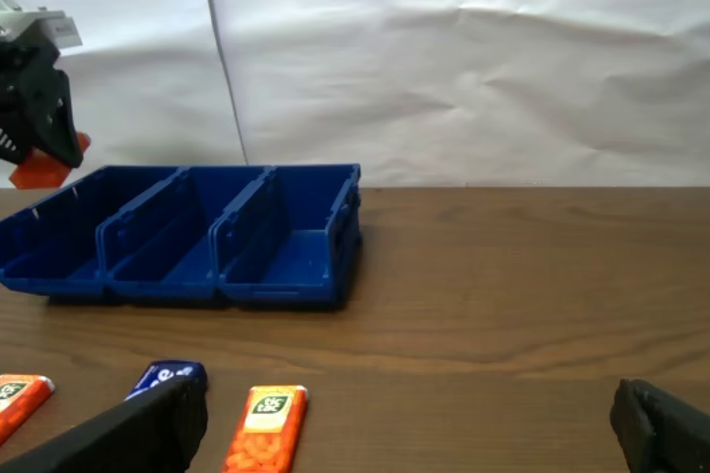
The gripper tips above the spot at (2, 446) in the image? Yes.
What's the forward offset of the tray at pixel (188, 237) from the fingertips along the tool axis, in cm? 34.1 cm ahead.
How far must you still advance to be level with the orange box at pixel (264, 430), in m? Around 0.105 m forward.
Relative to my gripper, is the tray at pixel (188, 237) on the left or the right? Left.
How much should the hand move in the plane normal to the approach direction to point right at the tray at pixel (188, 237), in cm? It's 24.7 cm left and 14.1 cm down.
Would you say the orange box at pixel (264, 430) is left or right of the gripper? Left, that's it.
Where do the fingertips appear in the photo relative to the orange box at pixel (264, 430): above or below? The fingertips appear above the orange box at pixel (264, 430) in the photo.
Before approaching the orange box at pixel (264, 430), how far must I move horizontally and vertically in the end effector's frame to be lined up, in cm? It's 9.2 cm left and 15.0 cm down.
